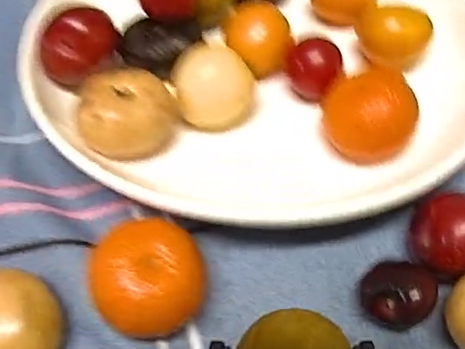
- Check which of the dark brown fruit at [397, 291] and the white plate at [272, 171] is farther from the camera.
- The white plate is further away.
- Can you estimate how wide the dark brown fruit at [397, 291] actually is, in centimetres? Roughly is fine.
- Looks like 3 cm.
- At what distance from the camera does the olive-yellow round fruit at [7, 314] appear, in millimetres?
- About 169 mm.
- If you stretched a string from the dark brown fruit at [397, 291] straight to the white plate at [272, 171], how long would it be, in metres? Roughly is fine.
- It's about 0.08 m.
